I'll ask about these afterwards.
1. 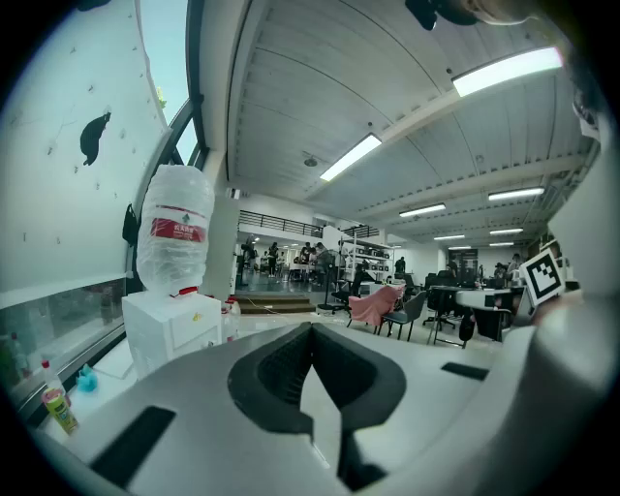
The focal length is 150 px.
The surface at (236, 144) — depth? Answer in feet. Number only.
6.6

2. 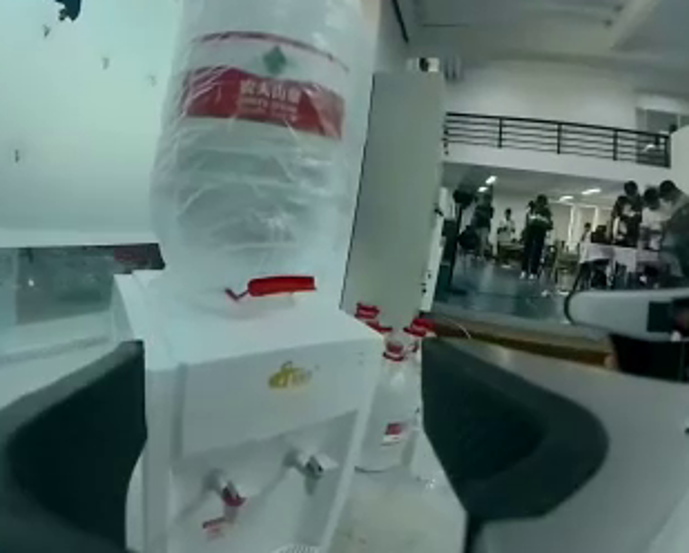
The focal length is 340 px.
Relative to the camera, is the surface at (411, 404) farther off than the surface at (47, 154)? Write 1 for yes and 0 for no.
1

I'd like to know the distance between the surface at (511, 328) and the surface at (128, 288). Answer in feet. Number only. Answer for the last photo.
9.7

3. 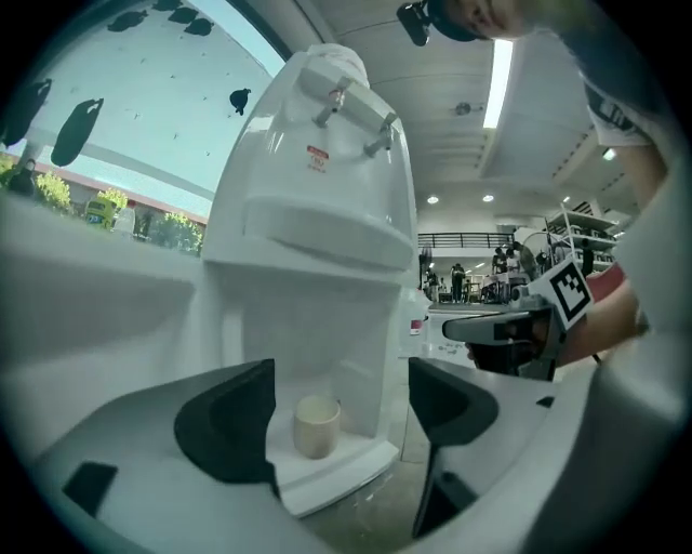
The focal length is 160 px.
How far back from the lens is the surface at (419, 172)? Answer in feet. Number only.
9.1

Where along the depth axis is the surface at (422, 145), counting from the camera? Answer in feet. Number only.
7.0

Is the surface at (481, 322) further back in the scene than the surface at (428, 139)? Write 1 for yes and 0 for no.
0

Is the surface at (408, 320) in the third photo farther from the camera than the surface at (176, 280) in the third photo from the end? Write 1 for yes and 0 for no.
1

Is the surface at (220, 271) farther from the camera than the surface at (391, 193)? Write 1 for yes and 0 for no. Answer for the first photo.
0

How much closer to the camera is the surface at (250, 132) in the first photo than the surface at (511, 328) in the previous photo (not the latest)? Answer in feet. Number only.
3.3

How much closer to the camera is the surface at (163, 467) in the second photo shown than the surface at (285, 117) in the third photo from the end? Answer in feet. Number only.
4.1

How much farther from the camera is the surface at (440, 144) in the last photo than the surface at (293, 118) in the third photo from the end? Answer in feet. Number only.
1.5

